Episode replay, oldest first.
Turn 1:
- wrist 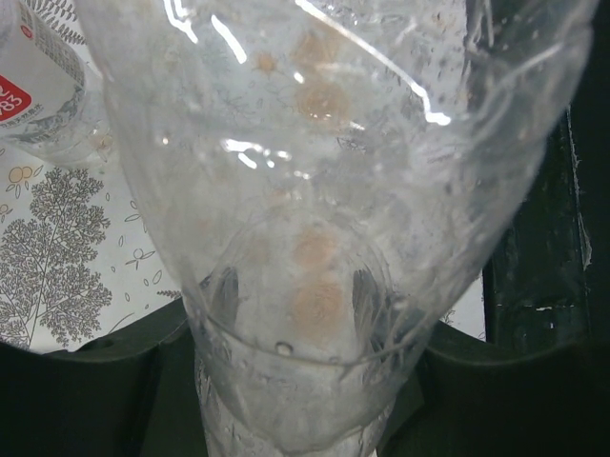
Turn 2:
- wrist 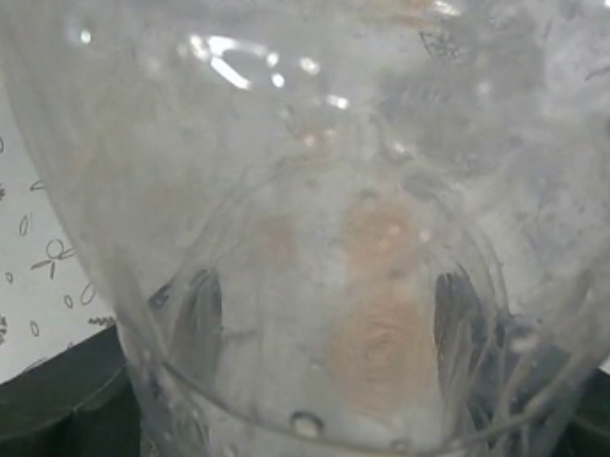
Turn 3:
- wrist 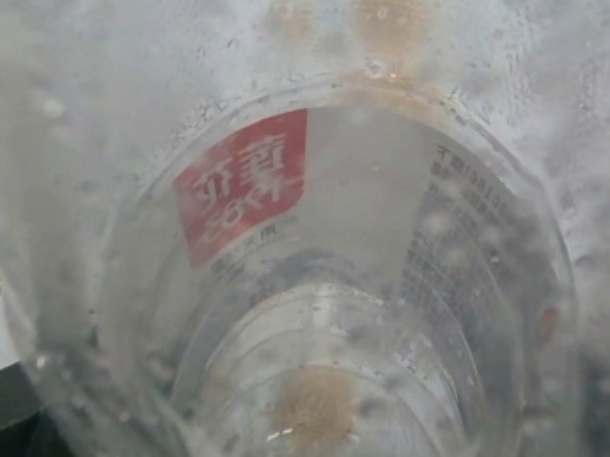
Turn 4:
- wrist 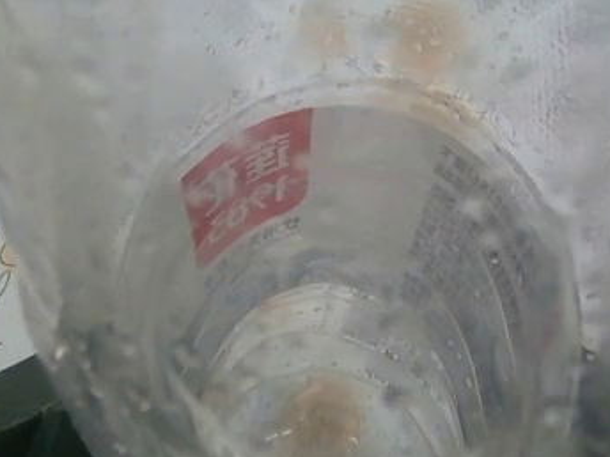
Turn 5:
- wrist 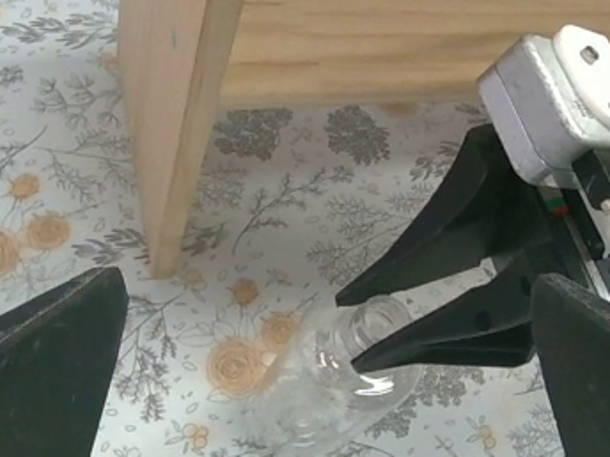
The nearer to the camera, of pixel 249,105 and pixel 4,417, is pixel 4,417.
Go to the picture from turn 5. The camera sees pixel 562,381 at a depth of 13.1 centimetres.
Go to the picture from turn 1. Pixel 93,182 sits 25.8 centimetres from the camera.
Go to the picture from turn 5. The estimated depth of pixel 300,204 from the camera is 55.2 centimetres.
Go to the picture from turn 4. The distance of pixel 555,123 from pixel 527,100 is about 1.4 centimetres.
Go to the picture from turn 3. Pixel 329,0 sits 26.5 centimetres from the camera.
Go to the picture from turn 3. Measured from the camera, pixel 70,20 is 25.9 centimetres away.
